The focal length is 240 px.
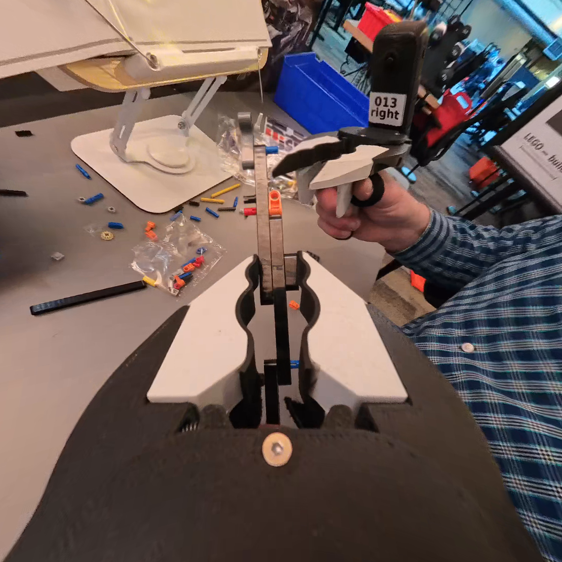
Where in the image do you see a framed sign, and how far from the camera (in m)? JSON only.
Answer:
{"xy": [536, 156], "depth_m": 0.527}

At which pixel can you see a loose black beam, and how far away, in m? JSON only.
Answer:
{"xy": [87, 297], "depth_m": 0.258}

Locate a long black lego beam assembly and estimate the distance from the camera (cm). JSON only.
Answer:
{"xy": [261, 218], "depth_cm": 15.0}

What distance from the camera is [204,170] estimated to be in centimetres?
43.3

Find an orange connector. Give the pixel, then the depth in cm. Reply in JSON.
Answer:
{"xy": [275, 203], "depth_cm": 15.0}

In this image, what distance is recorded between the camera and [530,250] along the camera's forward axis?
0.327m

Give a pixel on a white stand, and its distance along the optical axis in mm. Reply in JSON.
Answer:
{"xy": [152, 156], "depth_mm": 385}

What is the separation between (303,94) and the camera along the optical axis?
24.76 inches

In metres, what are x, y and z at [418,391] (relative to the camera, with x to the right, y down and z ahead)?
(0.036, 0.029, 0.064)

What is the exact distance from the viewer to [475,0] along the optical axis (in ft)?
13.724

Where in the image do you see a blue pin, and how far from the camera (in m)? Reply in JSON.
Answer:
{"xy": [271, 149], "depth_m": 0.156}

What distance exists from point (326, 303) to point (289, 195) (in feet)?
1.471

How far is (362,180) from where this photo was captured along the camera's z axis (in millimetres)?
225

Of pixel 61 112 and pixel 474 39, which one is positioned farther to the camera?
pixel 474 39

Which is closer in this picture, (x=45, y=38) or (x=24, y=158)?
(x=45, y=38)

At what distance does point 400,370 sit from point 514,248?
0.428 m

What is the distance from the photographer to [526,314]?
0.828 ft

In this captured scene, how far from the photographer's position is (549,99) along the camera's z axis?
0.501m

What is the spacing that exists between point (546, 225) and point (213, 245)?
0.470 metres

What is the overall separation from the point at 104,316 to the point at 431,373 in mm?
307

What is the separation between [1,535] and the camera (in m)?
0.172

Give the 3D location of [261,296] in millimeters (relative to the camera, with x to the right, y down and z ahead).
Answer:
(-12, 9, 147)

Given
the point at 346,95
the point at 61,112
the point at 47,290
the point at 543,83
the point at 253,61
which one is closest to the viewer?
the point at 47,290
